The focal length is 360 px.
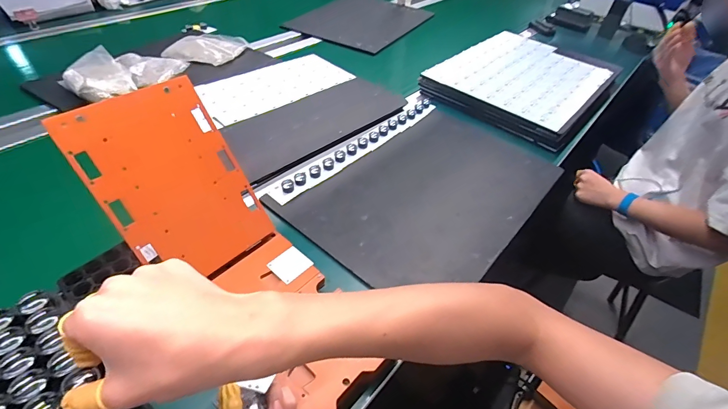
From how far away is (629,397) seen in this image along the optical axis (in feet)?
0.826

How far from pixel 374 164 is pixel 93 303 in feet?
1.834

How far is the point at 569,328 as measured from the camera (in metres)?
0.307

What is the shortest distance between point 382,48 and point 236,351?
1.067m

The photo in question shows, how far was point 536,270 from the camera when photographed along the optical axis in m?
1.577

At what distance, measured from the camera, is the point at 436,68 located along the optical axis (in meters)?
0.907

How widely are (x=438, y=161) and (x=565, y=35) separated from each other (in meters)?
0.911

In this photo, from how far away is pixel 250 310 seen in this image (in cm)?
23.4

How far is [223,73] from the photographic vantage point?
3.016ft

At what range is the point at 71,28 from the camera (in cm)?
114.0

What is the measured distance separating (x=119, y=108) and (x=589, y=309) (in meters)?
1.749

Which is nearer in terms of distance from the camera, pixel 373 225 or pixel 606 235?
pixel 373 225

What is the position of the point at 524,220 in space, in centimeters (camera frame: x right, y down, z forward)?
(27.2, 2.7, 61.9)

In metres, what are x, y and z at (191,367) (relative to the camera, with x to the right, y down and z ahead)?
(-0.099, 0.094, 0.210)

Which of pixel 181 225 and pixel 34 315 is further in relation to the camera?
pixel 181 225

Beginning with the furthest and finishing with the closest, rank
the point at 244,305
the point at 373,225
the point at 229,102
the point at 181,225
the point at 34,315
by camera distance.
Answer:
the point at 229,102 → the point at 373,225 → the point at 181,225 → the point at 34,315 → the point at 244,305

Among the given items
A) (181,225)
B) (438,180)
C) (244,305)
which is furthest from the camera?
(438,180)

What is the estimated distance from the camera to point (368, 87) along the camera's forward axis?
91.5cm

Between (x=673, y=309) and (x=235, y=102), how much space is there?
1788mm

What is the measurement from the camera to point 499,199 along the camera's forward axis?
0.694 meters

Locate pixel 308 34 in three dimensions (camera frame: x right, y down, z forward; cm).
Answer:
(-17.5, -53.4, 114.8)

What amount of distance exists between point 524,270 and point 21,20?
196.5 cm
